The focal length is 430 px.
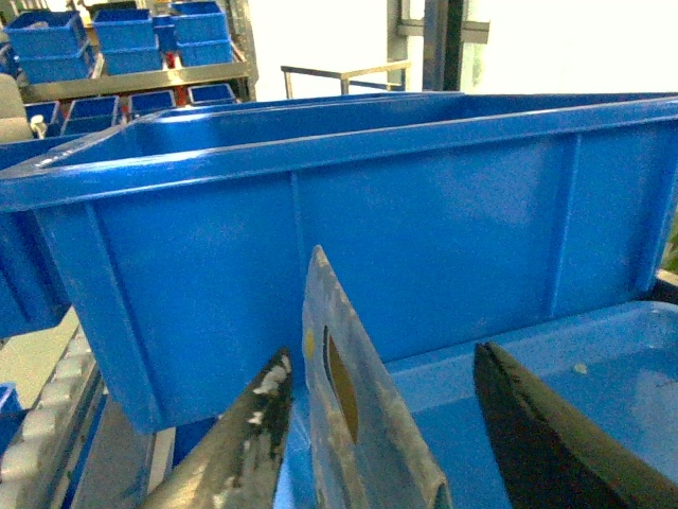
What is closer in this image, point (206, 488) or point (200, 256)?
point (206, 488)

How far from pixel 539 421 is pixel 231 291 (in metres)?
0.202

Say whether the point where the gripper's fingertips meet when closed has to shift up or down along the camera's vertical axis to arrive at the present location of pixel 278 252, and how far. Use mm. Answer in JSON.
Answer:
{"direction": "up", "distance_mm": 29}

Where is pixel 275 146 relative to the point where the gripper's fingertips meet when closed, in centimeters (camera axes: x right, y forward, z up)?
(-4.6, 12.0, 8.3)

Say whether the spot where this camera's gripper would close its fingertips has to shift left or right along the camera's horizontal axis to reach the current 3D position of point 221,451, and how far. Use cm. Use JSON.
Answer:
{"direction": "left", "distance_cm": 2.9}

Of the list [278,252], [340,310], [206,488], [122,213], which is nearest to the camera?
[206,488]

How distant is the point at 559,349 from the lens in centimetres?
32.4

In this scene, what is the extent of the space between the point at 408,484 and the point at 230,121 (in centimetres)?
56.4

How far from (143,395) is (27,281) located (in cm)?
29.0

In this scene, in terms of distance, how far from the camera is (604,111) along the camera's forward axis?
0.277m

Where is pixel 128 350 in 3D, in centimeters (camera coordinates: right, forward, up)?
(-12.6, 24.4, -5.0)

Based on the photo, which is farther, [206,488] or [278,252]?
[278,252]

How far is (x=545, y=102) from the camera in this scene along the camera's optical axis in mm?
463

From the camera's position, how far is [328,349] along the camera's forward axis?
0.145 meters

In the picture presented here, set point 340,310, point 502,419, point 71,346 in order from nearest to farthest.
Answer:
point 502,419, point 340,310, point 71,346

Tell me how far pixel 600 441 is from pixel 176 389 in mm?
252

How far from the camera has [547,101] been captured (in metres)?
0.458

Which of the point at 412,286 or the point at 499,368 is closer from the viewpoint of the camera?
the point at 499,368

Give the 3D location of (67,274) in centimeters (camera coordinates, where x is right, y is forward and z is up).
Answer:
(-14.4, 21.8, -0.6)

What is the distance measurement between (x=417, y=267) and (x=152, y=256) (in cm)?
16.4

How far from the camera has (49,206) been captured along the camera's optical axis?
19.6cm

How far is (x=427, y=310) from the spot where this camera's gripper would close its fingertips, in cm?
21.1

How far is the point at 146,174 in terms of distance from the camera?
0.205 metres

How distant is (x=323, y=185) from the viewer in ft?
0.791

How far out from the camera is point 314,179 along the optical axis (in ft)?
0.778

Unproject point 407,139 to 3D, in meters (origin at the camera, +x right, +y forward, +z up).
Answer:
(0.034, 0.241, 0.070)

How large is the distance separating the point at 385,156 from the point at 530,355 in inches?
7.60
